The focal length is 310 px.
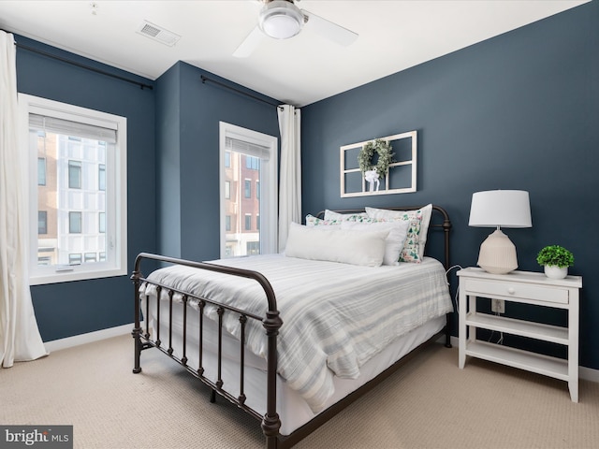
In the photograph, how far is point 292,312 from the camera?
133cm

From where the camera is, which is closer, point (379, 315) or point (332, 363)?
point (332, 363)

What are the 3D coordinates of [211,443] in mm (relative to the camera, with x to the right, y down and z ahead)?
(-431, 1070, 1509)

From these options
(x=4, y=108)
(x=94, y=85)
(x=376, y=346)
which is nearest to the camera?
(x=376, y=346)

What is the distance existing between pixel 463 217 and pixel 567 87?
3.82ft

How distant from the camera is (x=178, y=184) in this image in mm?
2975

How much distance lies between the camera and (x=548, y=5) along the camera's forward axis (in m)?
2.19

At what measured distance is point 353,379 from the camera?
1506 millimetres

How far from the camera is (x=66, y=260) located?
2840 millimetres

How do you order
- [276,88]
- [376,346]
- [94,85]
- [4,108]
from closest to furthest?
[376,346]
[4,108]
[94,85]
[276,88]

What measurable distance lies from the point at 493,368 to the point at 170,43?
12.1ft

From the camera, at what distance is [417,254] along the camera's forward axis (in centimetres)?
259

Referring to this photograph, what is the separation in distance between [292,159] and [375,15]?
1910 mm

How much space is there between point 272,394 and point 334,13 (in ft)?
8.12

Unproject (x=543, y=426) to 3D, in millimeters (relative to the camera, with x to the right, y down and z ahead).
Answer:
(1295, 1071, 1644)

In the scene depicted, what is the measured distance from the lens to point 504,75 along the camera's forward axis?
2521 millimetres

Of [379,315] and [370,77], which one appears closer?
[379,315]

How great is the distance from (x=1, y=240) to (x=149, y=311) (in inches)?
48.9

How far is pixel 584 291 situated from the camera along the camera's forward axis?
2.20 meters

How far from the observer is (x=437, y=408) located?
5.97 ft

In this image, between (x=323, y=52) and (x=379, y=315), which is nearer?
(x=379, y=315)

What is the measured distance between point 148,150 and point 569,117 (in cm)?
370

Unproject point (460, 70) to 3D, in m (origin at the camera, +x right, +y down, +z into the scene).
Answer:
(1.43, -1.37, 2.75)
